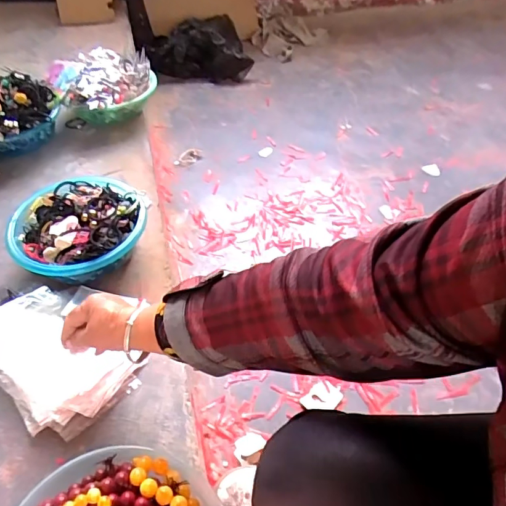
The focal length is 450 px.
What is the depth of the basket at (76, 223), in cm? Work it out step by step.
Edges: (6, 230), (144, 230)
Actual size ≈ 23.7 cm
Size in the image = 144 - 6 = 138 px
Depth = focal length × actual size / size in the image = 450 × 23.7 / 138 = 77.3 cm
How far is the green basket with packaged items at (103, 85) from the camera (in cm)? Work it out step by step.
Edges: (49, 80), (157, 80)
Actual size ≈ 26.4 cm
Size in the image = 157 - 49 = 108 px
Depth = focal length × actual size / size in the image = 450 × 26.4 / 108 = 110.0 cm
